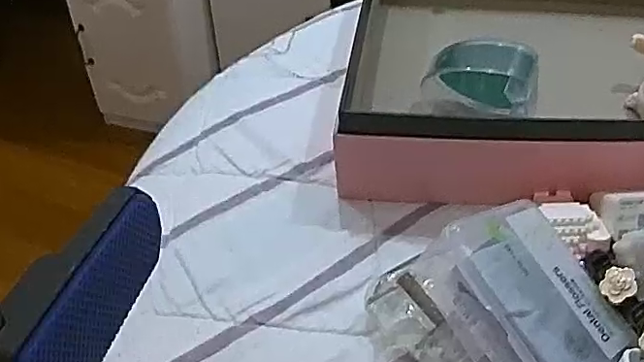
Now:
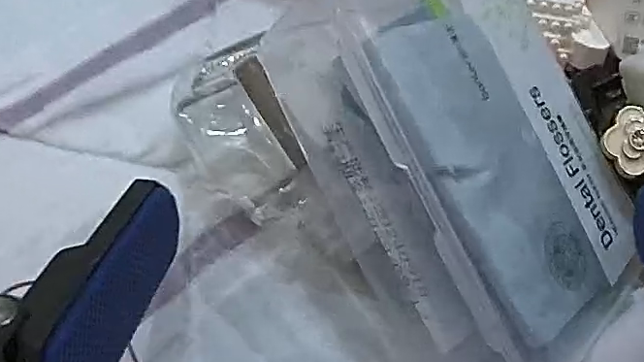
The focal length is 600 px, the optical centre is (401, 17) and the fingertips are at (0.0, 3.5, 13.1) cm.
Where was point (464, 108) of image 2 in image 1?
[519, 283]
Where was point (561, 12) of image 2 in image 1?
[578, 223]
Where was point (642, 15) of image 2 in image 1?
[627, 215]
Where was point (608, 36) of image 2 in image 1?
[610, 231]
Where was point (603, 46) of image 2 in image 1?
[606, 237]
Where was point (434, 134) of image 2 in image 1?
[506, 297]
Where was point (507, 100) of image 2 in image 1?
[540, 276]
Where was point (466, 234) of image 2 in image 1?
[529, 344]
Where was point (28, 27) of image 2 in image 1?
[263, 266]
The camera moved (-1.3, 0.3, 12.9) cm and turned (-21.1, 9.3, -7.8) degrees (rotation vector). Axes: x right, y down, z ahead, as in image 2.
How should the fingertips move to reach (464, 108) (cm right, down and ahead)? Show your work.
In image 1: (519, 283)
Lens distortion: too large to triangulate
Depth by eye ≈ 11.4 cm
Right of the camera = (x - centre x) · depth / focal length = (464 - 401) · 11.4 / 600 = 1.2 cm
Down from the camera = (y - centre y) · depth / focal length = (108 - 17) · 11.4 / 600 = 1.7 cm
Offset = (right, down, depth) - fingertips = (1.2, 1.7, 11.4) - (0.0, 3.5, 13.1) = (1.2, -1.8, -1.7) cm
Between the fingers? no
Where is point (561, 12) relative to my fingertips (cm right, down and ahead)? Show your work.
In image 1: (578, 223)
Lens distortion: too large to triangulate
Depth by eye ≈ 16.4 cm
Right of the camera = (x - centre x) · depth / focal length = (561 - 401) · 16.4 / 600 = 4.4 cm
Down from the camera = (y - centre y) · depth / focal length = (12 - 17) · 16.4 / 600 = -0.1 cm
Offset = (right, down, depth) - fingertips = (4.4, -0.1, 16.4) - (0.0, 3.5, 13.1) = (4.4, -3.6, 3.3) cm
Between the fingers? no
